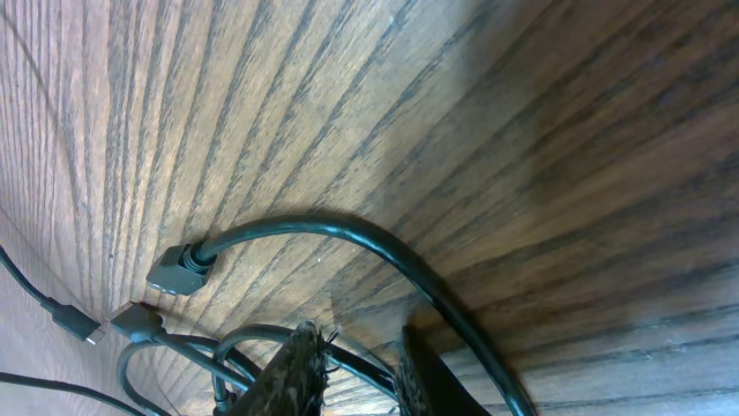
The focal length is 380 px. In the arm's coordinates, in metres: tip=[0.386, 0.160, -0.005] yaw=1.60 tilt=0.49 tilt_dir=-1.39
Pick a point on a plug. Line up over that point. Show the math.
Plug: at (178, 276)
Spot straight below the gripper: (379, 323)
Gap right in the picture ≈ -0.070 m
Gap up in the picture ≈ -0.004 m
Picture right, in the arm's axes = (cos(yaw), sin(yaw)) = (cos(1.60), sin(1.60)) = (-0.029, 1.000)
Picture up, in the arm's axes = (-sin(yaw), cos(yaw)) = (-1.000, -0.029)
Move = gap right * picture right + gap up * picture up = -0.070 * (-0.029, 1.000) + (-0.004) * (-1.000, -0.029) = (0.006, -0.070) m
Goal = tip + move = (0.386, 0.160) + (0.006, -0.070) = (0.392, 0.090) m
Distance to move = sqrt(0.006^2 + (-0.070)^2) = 0.070 m
Lined up to begin with (within 0.02 m)? 0.070 >= 0.02, so no
